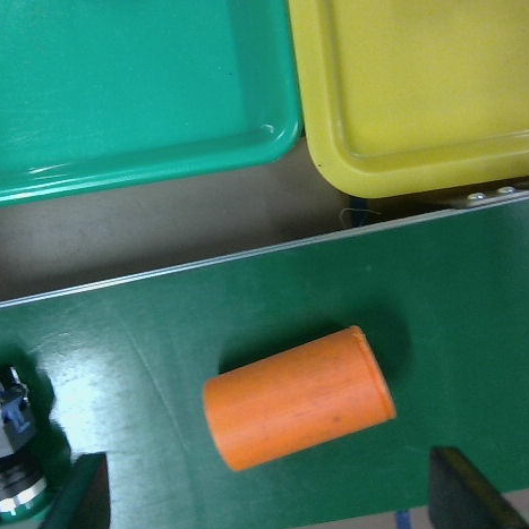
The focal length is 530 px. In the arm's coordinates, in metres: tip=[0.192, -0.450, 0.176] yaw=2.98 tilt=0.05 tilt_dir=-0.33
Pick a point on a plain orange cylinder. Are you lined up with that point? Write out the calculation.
Plain orange cylinder: at (313, 393)
Where the gripper would land: (262, 377)
Error right in the image ≈ 0.023 m
Error up in the image ≈ -0.005 m
Image right, in the arm's axes = (cos(yaw), sin(yaw)) = (cos(2.98), sin(2.98)) = (-0.987, 0.161)
Image up, in the arm's axes = (-sin(yaw), cos(yaw)) = (-0.161, -0.987)
Move = error right * image right + error up * image up = 0.023 * (-0.987, 0.161) + (-0.005) * (-0.161, -0.987) = (-0.022, 0.009) m
Goal = tip + move = (0.192, -0.450) + (-0.022, 0.009) = (0.170, -0.441) m
Distance to move = sqrt((-0.022)^2 + 0.009^2) = 0.024 m
Lined up (within 0.02 m)? 0.024 >= 0.02, so no
